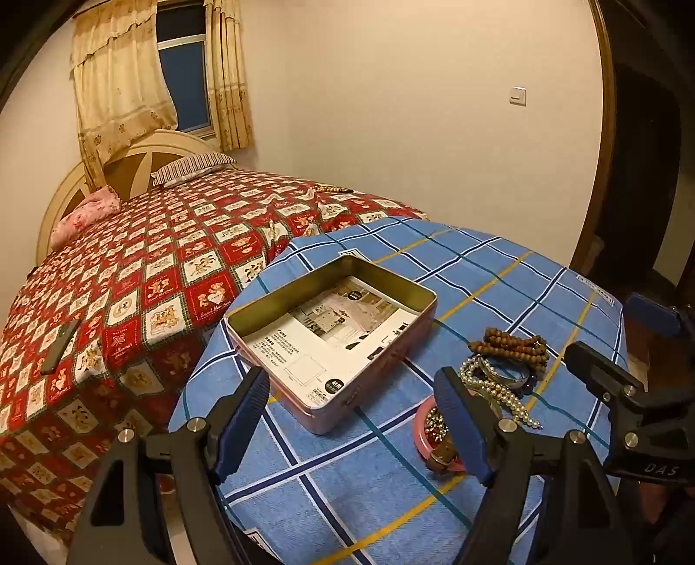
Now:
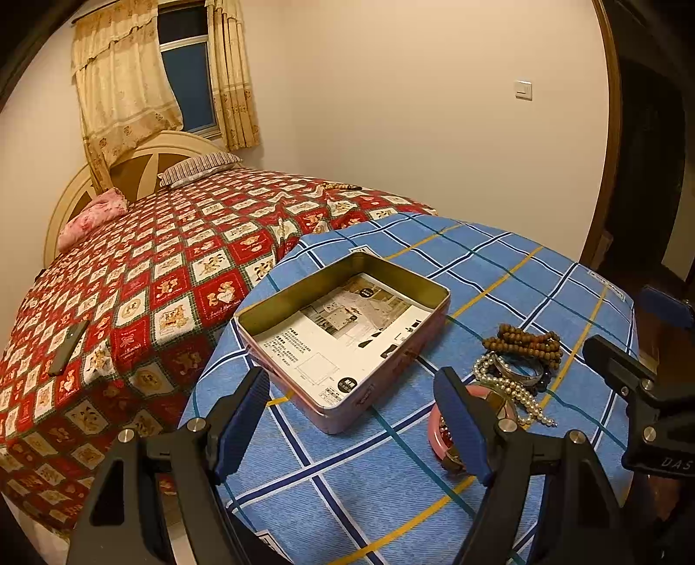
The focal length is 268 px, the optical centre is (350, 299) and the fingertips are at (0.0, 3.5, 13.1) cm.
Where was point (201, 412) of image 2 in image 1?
[194, 412]
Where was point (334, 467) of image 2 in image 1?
[321, 467]
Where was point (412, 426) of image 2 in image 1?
[398, 427]
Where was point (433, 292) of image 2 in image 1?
[421, 295]
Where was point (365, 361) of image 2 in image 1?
[352, 363]
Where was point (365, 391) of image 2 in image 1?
[352, 392]
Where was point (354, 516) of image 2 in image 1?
[340, 515]
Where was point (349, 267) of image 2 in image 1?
[338, 270]
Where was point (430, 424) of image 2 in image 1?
[415, 426]
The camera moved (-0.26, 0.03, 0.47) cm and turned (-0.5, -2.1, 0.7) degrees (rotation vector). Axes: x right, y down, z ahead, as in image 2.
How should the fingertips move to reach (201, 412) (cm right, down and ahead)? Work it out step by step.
In image 1: (194, 412)
Lens distortion: too large to triangulate
Estimated depth ≈ 21.8 cm
Right of the camera ≈ -14.7 cm
Down from the camera ≈ 11.2 cm
Offset = (right, down, depth) − fingertips = (-14.7, 11.2, 21.8) − (0.0, 3.5, 13.1) = (-14.7, 7.7, 8.7) cm
Is that point where the fingertips would close? no
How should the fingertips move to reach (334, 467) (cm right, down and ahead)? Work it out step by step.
In image 1: (321, 467)
Lens distortion: too large to triangulate
Estimated depth ≈ 18.2 cm
Right of the camera ≈ -1.3 cm
Down from the camera ≈ 13.3 cm
Offset = (right, down, depth) − fingertips = (-1.3, 13.3, 18.2) − (0.0, 3.5, 13.1) = (-1.3, 9.8, 5.1) cm
Is that point where the fingertips would close? no
